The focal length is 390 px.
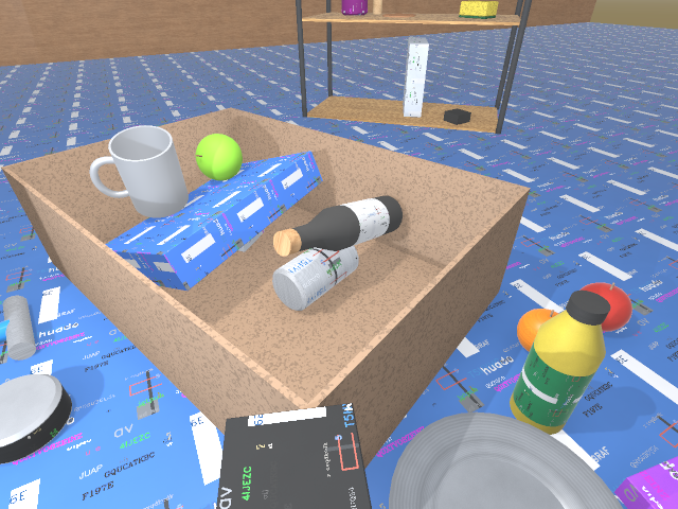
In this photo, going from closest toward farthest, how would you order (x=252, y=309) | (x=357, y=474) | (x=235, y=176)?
(x=357, y=474) < (x=252, y=309) < (x=235, y=176)

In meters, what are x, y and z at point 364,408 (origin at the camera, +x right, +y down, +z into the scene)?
(0.021, 0.122, 0.307)

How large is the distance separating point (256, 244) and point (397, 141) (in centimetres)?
62.1

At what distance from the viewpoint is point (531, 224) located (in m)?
0.739

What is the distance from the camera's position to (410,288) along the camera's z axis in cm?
58.3

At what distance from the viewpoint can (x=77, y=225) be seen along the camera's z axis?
416mm

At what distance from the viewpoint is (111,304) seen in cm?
47.5

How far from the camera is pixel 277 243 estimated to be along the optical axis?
18.02 inches

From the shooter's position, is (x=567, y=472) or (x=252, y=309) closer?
(x=567, y=472)

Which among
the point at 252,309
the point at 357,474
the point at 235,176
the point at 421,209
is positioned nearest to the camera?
the point at 357,474

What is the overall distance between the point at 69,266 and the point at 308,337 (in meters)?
0.359

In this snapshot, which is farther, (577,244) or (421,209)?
(577,244)

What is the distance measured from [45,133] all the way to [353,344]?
1.275 meters

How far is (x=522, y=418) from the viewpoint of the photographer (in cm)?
40.4

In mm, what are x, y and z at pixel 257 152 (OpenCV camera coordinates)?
(-167, -210, 798)

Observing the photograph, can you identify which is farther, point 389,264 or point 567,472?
point 389,264

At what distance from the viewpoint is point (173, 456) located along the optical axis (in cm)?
38.3

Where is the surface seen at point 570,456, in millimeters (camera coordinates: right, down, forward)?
(219, 191, 366)

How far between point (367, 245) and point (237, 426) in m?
0.498

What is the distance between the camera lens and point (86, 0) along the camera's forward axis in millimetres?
2199

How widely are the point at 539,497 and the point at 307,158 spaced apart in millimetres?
518

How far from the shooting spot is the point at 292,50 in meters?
2.597

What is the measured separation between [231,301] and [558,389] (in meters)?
0.417
